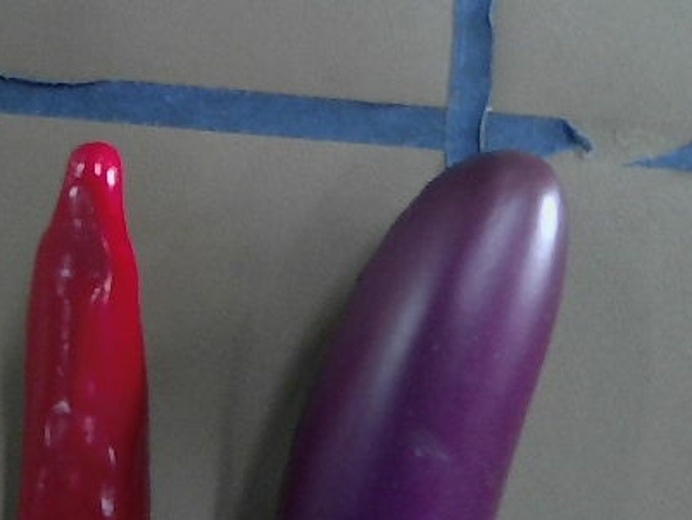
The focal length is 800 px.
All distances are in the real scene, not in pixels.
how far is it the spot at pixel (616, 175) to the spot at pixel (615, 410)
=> About 5.4 cm.
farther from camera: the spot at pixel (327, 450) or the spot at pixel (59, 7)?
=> The spot at pixel (59, 7).
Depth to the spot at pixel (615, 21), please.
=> About 19.2 cm.
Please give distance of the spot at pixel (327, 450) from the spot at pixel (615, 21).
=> About 12.1 cm.
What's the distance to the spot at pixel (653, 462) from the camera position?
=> About 19.2 cm.
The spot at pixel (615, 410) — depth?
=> About 19.1 cm.
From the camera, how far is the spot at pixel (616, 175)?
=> About 19.2 cm.
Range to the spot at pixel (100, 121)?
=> About 17.8 cm.
